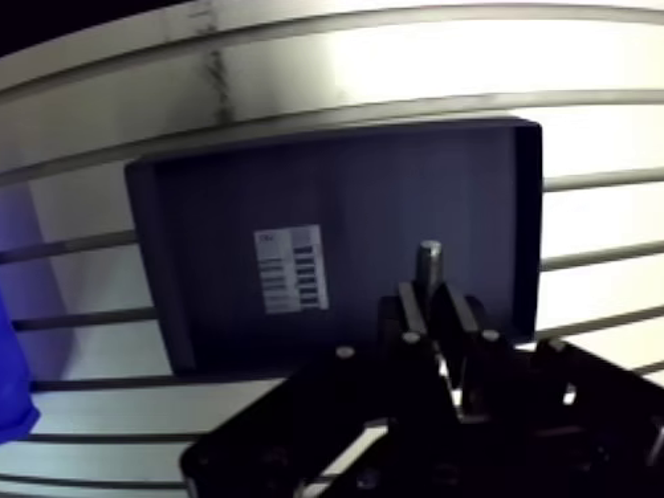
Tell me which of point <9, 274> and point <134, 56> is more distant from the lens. Point <9, 274>, by depth.
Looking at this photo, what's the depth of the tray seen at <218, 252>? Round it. Somewhere near 28 centimeters.
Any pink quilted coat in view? no
